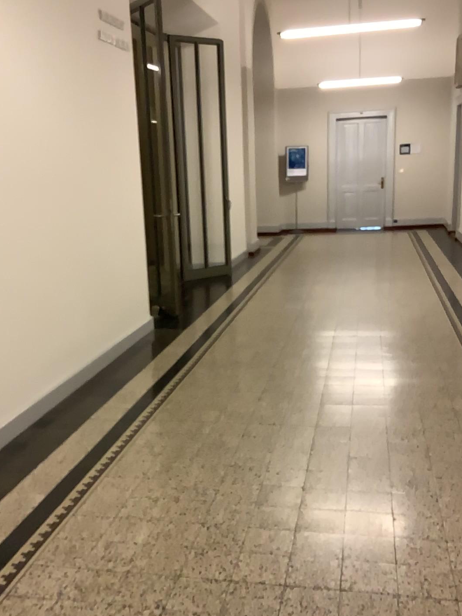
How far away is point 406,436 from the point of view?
388 centimetres

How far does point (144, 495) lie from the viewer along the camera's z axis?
10.8ft

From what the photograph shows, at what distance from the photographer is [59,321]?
15.5 feet

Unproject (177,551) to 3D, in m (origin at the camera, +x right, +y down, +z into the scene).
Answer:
(-0.22, 0.97, 2.79)

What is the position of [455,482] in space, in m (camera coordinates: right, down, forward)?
(1.05, 0.82, 3.32)

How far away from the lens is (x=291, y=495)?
3.24m

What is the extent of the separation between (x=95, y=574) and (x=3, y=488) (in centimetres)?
95

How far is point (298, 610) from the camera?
7.86ft

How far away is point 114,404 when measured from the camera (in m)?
4.54

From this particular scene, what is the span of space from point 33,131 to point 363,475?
9.35 feet

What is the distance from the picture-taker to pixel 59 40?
477cm

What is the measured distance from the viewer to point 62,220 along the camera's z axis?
481 cm

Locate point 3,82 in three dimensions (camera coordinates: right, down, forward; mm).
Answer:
(-1301, -1286, 4027)

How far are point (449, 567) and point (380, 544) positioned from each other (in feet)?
0.91

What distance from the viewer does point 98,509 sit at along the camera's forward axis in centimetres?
317

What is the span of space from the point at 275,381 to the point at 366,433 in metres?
1.09

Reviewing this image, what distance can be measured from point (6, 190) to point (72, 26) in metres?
1.59
